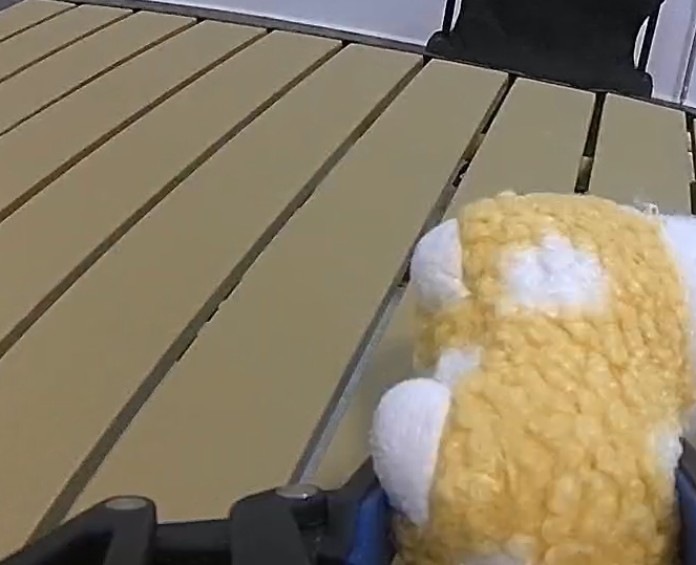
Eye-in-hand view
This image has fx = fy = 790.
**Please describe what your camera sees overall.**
A fuzzy yellow and white plush toy is at the lower right, between the dark fingers of my gripper. Behind it stretches a tan slatted surface with dark gaps between the slats. Beyond the far edge there is a black object that looks like the back of a chair, in front of a pale background.

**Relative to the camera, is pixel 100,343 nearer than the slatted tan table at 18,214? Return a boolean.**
true

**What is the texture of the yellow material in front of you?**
Fuzzy and nubby, like looped fleece

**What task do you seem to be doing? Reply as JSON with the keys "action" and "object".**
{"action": "grasping or holding", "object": "yellow and white plush toy"}

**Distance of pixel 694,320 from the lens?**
5.5 in

